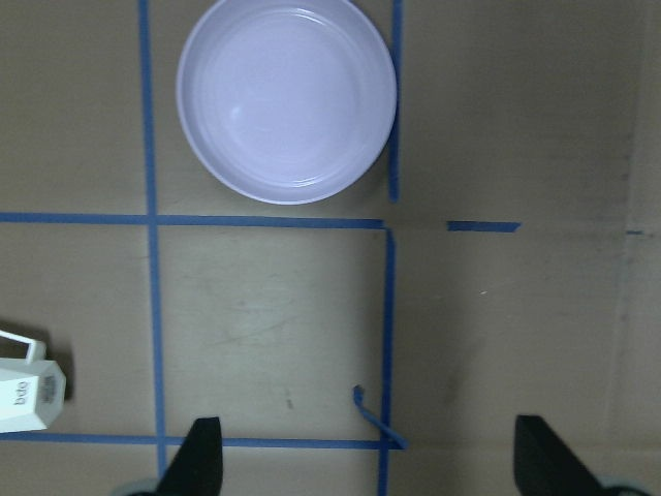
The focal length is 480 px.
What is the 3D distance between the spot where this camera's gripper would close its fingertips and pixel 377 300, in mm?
335

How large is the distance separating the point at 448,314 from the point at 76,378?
0.398 m

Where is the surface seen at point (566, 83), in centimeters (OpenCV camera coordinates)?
(22.4, -15.9, 46.1)

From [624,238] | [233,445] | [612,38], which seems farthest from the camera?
[233,445]

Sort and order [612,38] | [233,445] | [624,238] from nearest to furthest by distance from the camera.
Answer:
[612,38]
[624,238]
[233,445]

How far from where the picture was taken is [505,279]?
49.1cm

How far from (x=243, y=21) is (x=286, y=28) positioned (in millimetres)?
40

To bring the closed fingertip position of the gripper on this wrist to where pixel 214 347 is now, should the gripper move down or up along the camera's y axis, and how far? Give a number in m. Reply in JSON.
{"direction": "down", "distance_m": 0.047}

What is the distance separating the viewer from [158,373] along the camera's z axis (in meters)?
0.505

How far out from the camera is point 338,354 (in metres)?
0.503

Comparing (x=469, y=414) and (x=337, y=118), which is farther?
(x=469, y=414)

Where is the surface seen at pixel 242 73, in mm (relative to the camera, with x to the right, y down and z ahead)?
(-88, -164, 453)

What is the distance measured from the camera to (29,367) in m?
0.465

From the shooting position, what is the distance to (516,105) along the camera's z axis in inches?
18.27

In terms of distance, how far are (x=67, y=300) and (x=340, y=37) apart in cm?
37.9

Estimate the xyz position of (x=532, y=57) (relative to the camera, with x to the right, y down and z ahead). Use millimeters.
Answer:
(189, -182, 457)

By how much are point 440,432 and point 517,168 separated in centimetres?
28.9

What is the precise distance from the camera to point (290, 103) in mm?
459

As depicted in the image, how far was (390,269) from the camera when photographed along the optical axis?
1.602ft

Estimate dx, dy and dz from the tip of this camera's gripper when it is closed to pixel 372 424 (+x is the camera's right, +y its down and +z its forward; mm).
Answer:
(28, 132, 354)

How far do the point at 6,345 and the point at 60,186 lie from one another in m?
0.180

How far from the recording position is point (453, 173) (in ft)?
1.554

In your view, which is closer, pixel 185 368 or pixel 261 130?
pixel 261 130

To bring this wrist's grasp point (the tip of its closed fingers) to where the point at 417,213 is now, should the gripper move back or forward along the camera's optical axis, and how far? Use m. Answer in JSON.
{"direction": "forward", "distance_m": 0.319}

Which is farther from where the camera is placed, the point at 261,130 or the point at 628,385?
the point at 628,385

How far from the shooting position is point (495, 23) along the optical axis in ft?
1.481

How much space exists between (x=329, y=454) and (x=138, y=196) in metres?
0.337
